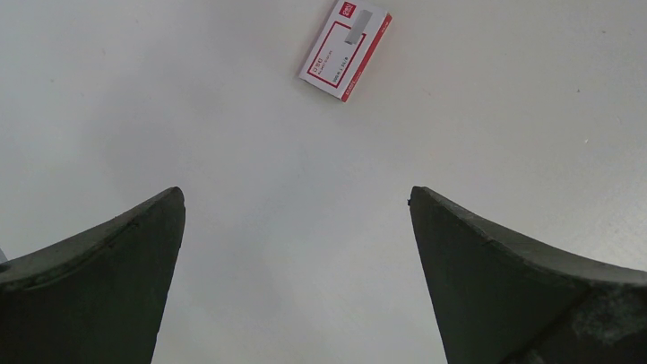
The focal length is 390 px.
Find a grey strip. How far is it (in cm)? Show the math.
Pixel: (358, 27)
Edge pixels: (349, 43), (368, 10)
Span in the image = sqrt((368 - 349)^2 + (43 - 10)^2) = 38 px
Real span ≈ 2.6 cm
Distance = focal length * real span / span in the image = 390 * 2.6 / 38 = 26.7 cm
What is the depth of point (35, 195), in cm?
39.2
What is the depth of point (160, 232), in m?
0.123
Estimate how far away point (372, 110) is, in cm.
27.7
